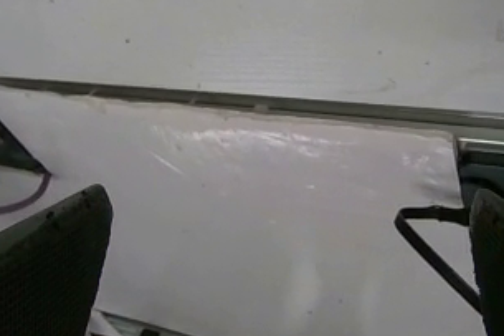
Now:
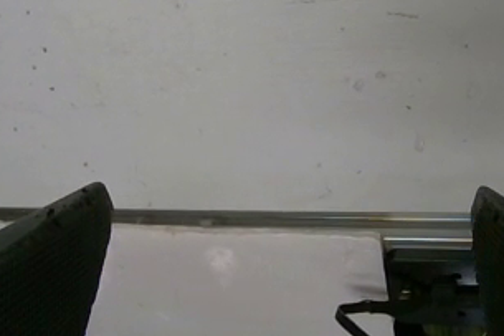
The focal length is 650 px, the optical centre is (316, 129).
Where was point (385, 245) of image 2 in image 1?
[461, 147]
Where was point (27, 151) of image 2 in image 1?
[68, 24]
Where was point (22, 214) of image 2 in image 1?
[77, 88]
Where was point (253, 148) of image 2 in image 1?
[302, 29]
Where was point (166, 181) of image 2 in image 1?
[211, 62]
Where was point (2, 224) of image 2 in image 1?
[60, 97]
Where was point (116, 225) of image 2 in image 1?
[168, 105]
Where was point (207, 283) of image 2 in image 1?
[266, 170]
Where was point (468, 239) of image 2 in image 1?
out of view
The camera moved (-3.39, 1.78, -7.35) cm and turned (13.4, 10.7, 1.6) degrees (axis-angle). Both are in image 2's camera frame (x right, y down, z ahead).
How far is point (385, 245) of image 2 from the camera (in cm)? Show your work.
In image 1: (461, 147)
Lens distortion: small
Without the rotation = (461, 147) rotated by (-13.4, -10.7, -1.6) degrees = (342, 299)
Parallax in y = 299 - 245 = 54 px
Pixels from centre = 299 - 129 = 170 px
Depth = (focal length * move down - pixels from centre * move ahead) / parallax = (650 * 1.78 - 170 * (-7.35)) / 54 = (1157 - (-1249.5)) / 54 = 2406.5 / 54 = 44.6 cm
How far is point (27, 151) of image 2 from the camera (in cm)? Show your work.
In image 1: (68, 24)
Lens distortion: small
Without the rotation = (68, 24) rotated by (-13.4, -10.7, -1.6) degrees = (-82, 184)
Parallax in x = -82 - 27 = -109 px
Pixels from centre = -82 - 316 = -398 px
Depth = (focal length * move right - pixels from centre * move ahead) / parallax = (650 * (-3.39) - (-398) * (-7.35)) / (-109) = (-2203.5 - 2925.3) / (-109) = -5128.8 / (-109) = 47.1 cm
